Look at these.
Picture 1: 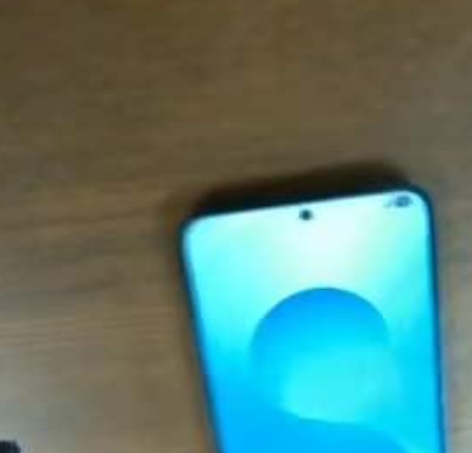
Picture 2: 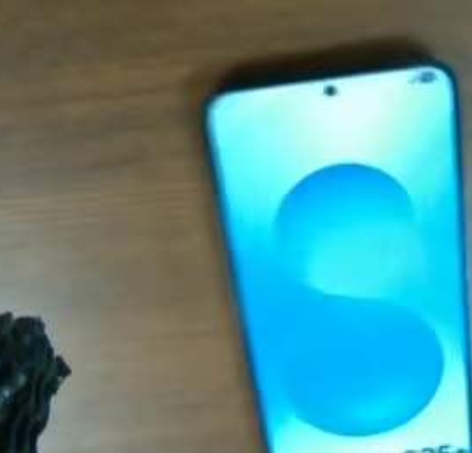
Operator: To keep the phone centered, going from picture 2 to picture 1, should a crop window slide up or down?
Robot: Down.
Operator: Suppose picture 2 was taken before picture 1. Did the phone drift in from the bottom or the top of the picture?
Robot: The top.
